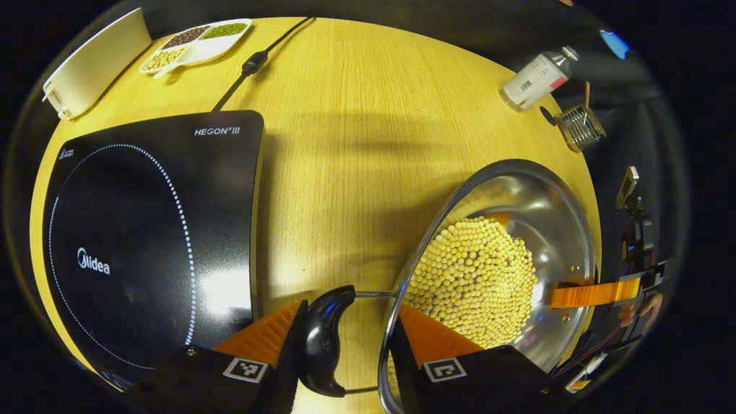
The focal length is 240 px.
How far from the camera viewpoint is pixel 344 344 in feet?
0.492

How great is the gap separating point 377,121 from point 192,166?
172mm

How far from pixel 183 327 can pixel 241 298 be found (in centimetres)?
5.0

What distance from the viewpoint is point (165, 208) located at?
0.100 metres

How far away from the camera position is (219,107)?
151 millimetres

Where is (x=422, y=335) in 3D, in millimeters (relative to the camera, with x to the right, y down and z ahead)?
(29, 72, 97)

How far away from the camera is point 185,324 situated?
86 mm

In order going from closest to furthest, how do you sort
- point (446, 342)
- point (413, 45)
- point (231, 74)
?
point (446, 342) → point (231, 74) → point (413, 45)

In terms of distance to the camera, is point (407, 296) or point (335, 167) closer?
point (407, 296)

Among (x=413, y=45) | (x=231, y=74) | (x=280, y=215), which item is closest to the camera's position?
(x=280, y=215)

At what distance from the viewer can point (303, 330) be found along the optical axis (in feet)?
0.319

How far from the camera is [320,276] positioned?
0.533ft

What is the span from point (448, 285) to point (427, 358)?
11.4cm

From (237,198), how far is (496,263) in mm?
230

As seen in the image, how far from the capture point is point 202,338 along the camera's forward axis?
8.7cm

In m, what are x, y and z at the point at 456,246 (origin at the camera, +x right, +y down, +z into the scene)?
(0.080, 0.039, 0.193)

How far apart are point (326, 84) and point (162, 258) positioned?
234mm

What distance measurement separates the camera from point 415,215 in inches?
7.79

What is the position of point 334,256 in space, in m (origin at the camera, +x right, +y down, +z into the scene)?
(-0.025, 0.043, 0.170)

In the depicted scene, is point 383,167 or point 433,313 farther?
point 383,167

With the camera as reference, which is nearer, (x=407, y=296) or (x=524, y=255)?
(x=407, y=296)

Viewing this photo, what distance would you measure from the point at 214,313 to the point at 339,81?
26.5 cm

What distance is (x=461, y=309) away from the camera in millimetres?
175
